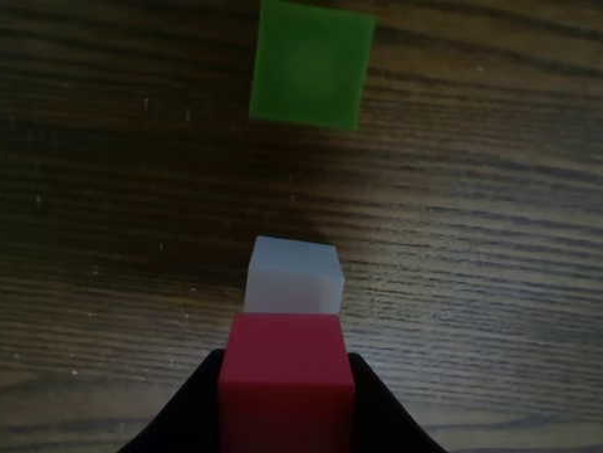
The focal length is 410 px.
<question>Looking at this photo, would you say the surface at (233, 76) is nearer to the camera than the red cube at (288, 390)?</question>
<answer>No.</answer>
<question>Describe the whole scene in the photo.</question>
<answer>A red cube is at the bottom edge between dark gripper fingers, partly in front of a pale grey or white cube. A green cube sits apart near the top. They are seen from above over a dimly lit, dark wood-grain surface.</answer>
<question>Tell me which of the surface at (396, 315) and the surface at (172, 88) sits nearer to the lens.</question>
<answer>The surface at (172, 88).</answer>
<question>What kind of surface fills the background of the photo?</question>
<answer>It is a dark brown surface with a visible wood grain.</answer>
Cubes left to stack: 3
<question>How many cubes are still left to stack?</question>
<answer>3 cubes</answer>
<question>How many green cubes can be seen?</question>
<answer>One</answer>
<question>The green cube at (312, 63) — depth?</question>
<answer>About 9.3 centimetres.</answer>
